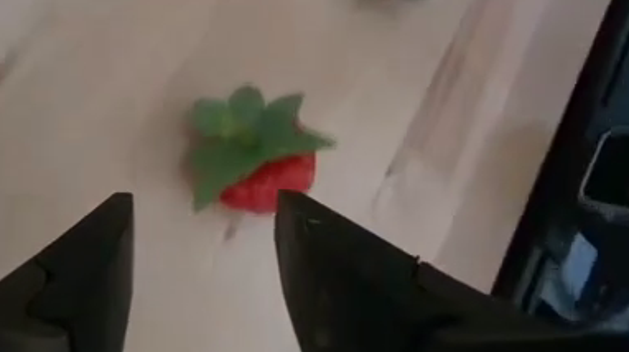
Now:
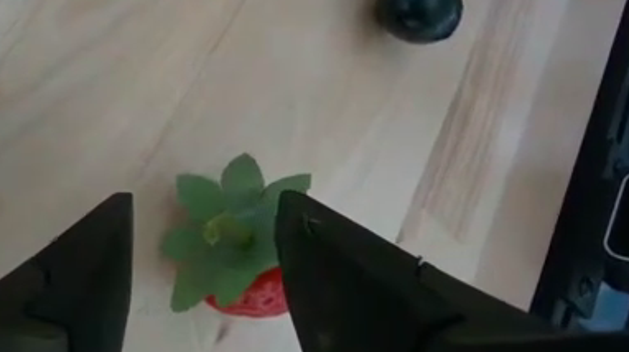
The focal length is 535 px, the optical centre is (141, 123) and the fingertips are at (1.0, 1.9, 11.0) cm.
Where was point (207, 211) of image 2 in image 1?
[218, 129]
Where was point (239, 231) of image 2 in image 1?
[248, 136]
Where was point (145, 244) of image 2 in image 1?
[169, 160]
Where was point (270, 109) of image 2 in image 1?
[277, 45]
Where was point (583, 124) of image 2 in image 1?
[570, 88]
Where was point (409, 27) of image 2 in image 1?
out of view
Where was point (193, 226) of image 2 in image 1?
[207, 142]
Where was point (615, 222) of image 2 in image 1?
[591, 173]
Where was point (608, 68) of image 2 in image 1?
[598, 36]
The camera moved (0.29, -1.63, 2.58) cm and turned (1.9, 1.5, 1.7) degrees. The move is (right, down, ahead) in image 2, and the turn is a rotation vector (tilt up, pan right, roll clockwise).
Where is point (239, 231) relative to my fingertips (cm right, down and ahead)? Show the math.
Match in image 1: (248, 136)
Lens distortion: small
Corrected for the turn = (248, 136) rotated by (-1.9, -1.5, -1.7) degrees = (234, 151)
Shift in y = 151 - 231 = -80 px
Pixels from centre = 151 - 123 = 28 px
Depth = (focal length * move down - pixels from centre * move ahead) / shift = (535 * (-1.63) - 28 * 2.58) / (-80) = (-872.05 - 72.24) / (-80) = -944.29 / (-80) = 11.8 cm
Right of the camera = (x - centre x) * depth / focal length = (239 - 141) * 11.8 / 535 = 2.2 cm
Down from the camera = (y - centre y) * depth / focal length = (231 - 123) * 11.8 / 535 = 2.4 cm
Offset = (right, down, depth) - fingertips = (2.2, 2.4, 11.8) - (1.0, 1.9, 11.0) = (1.2, 0.5, 0.8) cm
Between the fingers? maybe
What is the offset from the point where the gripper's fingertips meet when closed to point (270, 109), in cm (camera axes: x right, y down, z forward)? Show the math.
Match in image 1: (277, 45)
Lens distortion: small
Corrected for the turn = (277, 45) rotated by (-1.9, -1.5, -1.7) degrees = (260, 60)
Shift in y = 60 - 109 = -49 px
Pixels from centre = 60 - 123 = -63 px
Depth = (focal length * move down - pixels from centre * move ahead) / shift = (535 * (-1.63) - (-63) * 2.58) / (-49) = (-872.05 - (-162.54)) / (-49) = -709.51 / (-49) = 14.5 cm
Right of the camera = (x - centre x) * depth / focal length = (270 - 141) * 14.5 / 535 = 3.5 cm
Down from the camera = (y - centre y) * depth / focal length = (109 - 123) * 14.5 / 535 = -0.4 cm
Offset = (right, down, depth) - fingertips = (3.5, -0.4, 14.5) - (1.0, 1.9, 11.0) = (2.5, -2.3, 3.5) cm
Between the fingers? no
